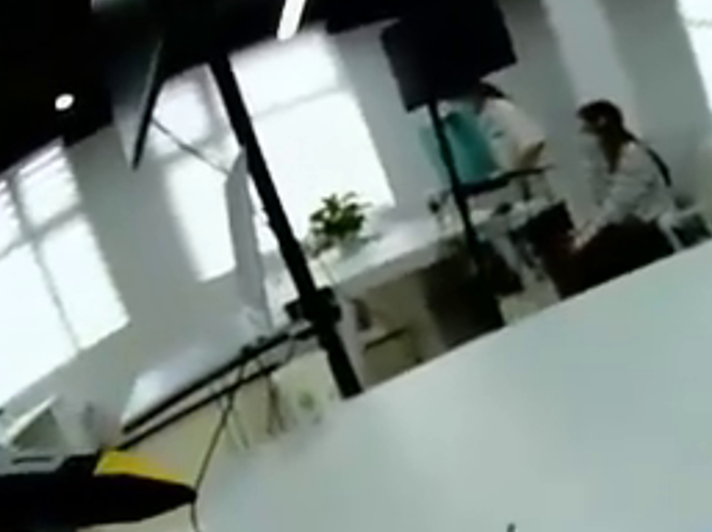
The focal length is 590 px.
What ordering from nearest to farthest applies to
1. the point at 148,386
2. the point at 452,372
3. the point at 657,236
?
the point at 452,372
the point at 148,386
the point at 657,236

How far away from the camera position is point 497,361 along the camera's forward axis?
65.8 cm

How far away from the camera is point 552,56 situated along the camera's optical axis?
14.954ft

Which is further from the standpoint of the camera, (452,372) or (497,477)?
(452,372)

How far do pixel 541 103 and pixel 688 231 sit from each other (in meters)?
2.745

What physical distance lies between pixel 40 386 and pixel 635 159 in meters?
4.183

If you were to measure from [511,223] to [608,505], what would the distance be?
1.942m

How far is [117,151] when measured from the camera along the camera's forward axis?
417.1cm

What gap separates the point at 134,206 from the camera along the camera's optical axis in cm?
419.3

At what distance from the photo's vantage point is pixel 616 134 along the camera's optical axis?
2.235 metres

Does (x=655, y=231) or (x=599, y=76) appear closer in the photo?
(x=655, y=231)

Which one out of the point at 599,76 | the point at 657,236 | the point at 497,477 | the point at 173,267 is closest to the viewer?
the point at 497,477

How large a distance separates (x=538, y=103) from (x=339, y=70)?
1.602 meters

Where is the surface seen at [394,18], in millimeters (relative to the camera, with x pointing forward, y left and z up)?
(4548, -199, 2066)

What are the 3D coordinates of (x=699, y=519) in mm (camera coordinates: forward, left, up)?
(269, -195, -140)

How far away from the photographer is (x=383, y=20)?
4.524m

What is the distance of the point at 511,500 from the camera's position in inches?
14.80

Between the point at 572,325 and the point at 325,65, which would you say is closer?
the point at 572,325

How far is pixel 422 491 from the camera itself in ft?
1.439

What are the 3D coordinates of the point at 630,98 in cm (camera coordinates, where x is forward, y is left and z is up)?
(353.4, -172.0, 122.2)

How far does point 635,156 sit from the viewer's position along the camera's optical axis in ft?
6.903

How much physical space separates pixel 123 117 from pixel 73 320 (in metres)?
3.585

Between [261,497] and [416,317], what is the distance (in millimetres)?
2609
